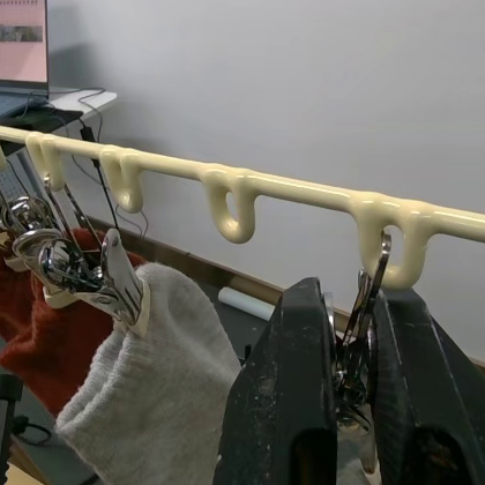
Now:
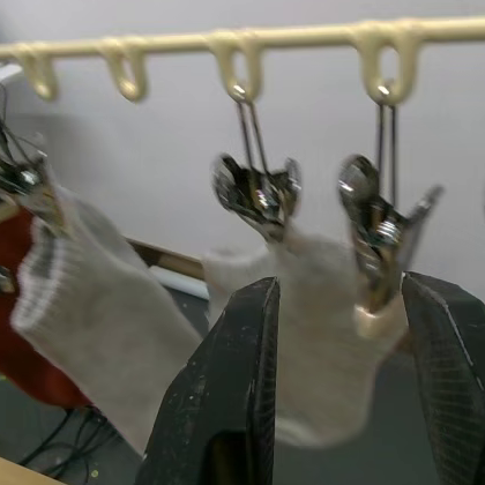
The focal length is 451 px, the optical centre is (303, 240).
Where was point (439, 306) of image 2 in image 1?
on the gripper
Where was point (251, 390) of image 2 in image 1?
on the gripper
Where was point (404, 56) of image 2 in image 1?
moved
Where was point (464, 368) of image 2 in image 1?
on the gripper
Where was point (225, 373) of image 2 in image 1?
on the gripper
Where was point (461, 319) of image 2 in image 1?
on the gripper
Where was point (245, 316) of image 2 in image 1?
on the gripper
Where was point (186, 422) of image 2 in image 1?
on the gripper
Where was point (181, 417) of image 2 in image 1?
on the gripper
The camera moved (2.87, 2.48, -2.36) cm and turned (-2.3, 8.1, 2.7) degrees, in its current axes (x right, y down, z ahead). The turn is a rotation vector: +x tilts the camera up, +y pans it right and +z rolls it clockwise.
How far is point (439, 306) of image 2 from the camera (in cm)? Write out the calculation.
In image 1: it moves with the camera, so can't triangulate
Depth ~ 8.2 cm
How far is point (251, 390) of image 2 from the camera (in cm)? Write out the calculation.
In image 1: it moves with the camera, so can't triangulate
Depth ~ 6.5 cm
